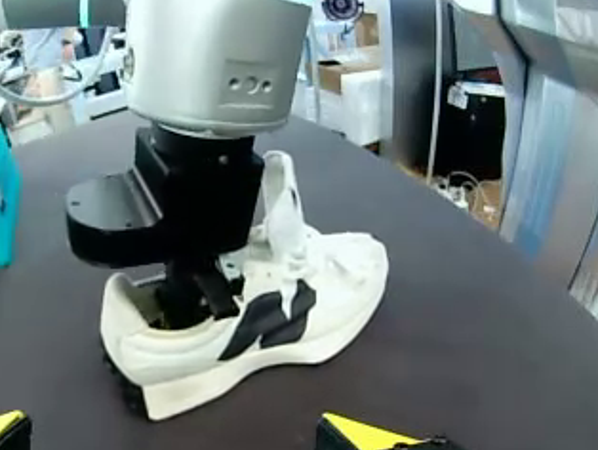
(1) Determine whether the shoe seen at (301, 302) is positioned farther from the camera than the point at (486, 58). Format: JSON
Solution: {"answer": false}
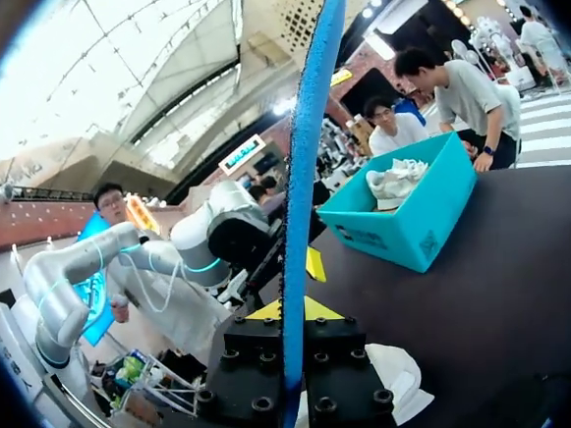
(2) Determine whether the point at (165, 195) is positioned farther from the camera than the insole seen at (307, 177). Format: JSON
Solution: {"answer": true}
